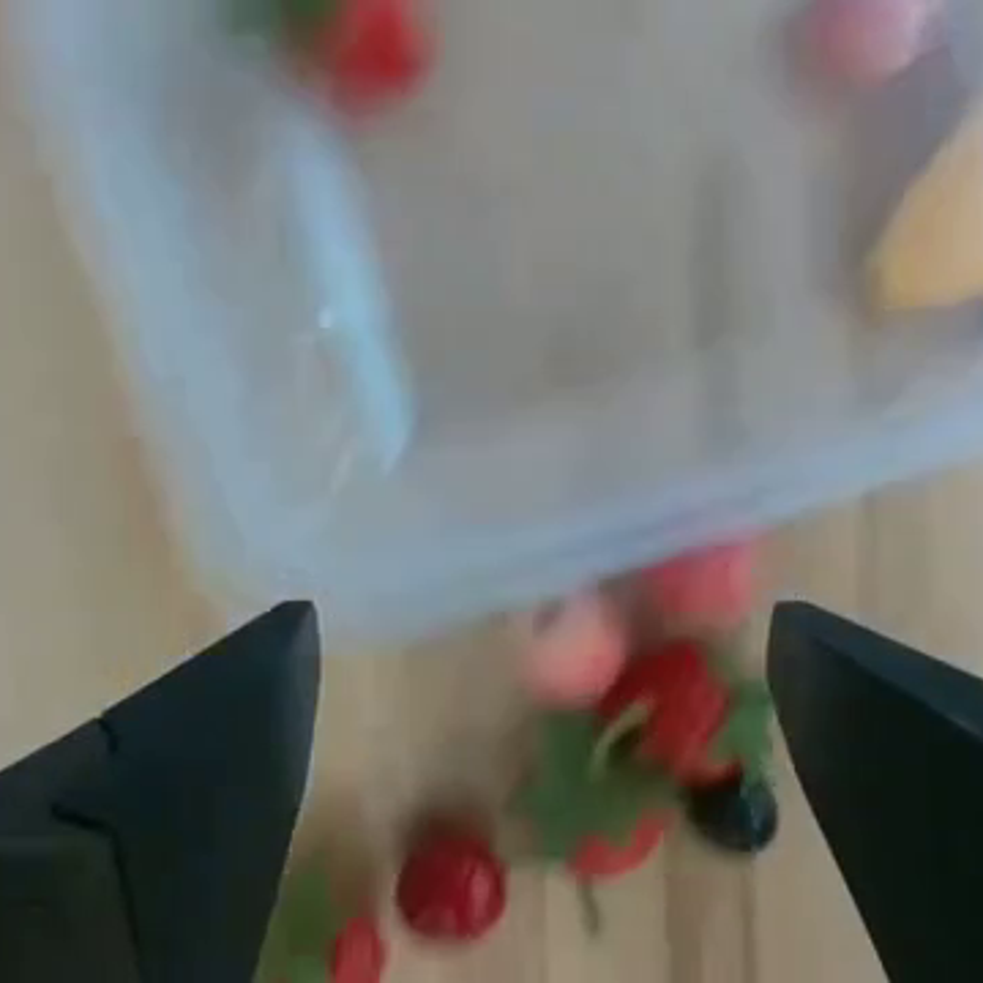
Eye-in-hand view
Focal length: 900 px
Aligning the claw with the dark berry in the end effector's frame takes 49 millimetres right and 89 millimetres down.
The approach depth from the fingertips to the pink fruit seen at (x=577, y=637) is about 78 millimetres.
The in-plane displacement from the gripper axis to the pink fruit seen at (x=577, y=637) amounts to 10 millimetres right and 44 millimetres down.
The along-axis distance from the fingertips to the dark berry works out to 74 millimetres.
